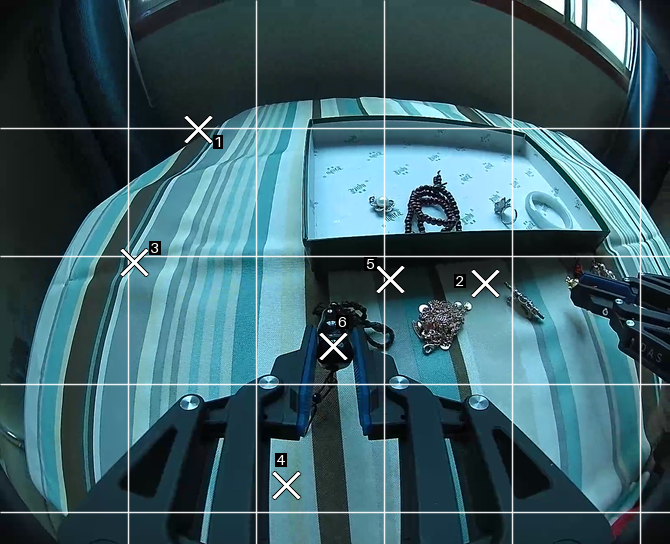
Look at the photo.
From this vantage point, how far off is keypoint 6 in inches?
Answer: Estimated at 4.3 in.
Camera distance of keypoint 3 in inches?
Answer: Close to 8.2 in.
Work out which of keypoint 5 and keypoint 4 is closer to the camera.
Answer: Should be keypoint 4.
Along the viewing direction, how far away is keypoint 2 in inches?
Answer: It's about 6.9 in away.
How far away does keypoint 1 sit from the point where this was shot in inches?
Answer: Somewhere near 26.7 in.
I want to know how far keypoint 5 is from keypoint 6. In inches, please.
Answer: About 3.5 in.
